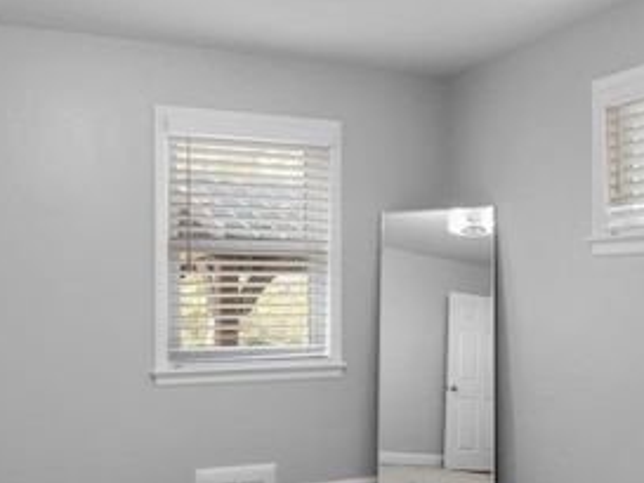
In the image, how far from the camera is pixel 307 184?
4.25 metres

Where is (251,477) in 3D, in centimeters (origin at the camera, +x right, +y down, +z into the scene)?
(-40, 129, 390)

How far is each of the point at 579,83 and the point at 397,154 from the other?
1.11 m

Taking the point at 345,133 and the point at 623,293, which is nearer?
the point at 623,293

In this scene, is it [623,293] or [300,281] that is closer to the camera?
[623,293]

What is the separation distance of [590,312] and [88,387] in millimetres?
2480

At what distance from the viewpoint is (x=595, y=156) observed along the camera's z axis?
12.1ft

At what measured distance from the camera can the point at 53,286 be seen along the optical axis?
3486 millimetres

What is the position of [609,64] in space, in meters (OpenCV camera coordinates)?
(1.29, -0.80, 3.63)

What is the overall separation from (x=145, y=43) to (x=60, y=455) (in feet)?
7.15

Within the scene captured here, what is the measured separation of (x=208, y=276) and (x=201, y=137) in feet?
2.49

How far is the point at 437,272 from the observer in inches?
169

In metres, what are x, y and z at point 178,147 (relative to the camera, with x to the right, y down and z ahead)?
(-0.79, -0.50, 3.88)

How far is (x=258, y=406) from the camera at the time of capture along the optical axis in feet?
13.0

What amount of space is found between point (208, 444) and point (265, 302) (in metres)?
0.84

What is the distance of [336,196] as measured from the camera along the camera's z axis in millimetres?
4304

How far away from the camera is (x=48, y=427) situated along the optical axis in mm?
3420

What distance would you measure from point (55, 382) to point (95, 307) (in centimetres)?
43

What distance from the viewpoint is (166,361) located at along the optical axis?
373 centimetres

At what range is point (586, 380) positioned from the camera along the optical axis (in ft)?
12.0

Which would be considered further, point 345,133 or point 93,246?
point 345,133
